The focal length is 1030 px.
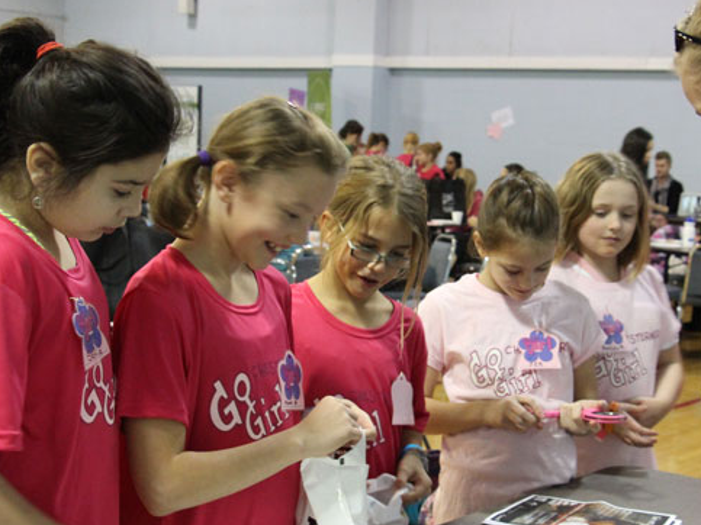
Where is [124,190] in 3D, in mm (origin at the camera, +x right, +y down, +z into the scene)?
(-275, -88, 1272)

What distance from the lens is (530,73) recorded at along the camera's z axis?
10.8 meters

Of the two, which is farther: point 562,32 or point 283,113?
point 562,32

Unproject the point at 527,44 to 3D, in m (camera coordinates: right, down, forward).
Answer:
(1.87, -2.31, 10.76)

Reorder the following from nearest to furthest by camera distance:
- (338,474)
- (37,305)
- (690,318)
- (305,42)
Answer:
(37,305) → (338,474) → (690,318) → (305,42)

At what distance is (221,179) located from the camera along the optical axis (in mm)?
1527

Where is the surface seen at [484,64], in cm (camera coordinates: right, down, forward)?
(145, -214, 1104)

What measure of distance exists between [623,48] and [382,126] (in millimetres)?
2893

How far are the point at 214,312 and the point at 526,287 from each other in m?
1.05

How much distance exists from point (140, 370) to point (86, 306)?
132 mm

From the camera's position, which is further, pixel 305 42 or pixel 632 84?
pixel 305 42

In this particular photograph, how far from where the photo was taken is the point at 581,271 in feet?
8.75

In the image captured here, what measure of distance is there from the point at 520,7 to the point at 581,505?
9.36 meters

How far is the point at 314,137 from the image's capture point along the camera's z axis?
1.53 metres

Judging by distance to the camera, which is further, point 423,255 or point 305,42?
point 305,42

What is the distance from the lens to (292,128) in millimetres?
1514

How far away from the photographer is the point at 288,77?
41.3 feet

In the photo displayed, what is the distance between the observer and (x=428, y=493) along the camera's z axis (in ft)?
6.40

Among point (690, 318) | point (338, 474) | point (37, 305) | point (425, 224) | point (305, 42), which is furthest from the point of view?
point (305, 42)

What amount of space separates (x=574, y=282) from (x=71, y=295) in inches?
65.0

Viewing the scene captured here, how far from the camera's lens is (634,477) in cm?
233

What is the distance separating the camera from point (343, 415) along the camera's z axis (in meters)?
1.48

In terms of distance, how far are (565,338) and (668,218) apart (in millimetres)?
6645
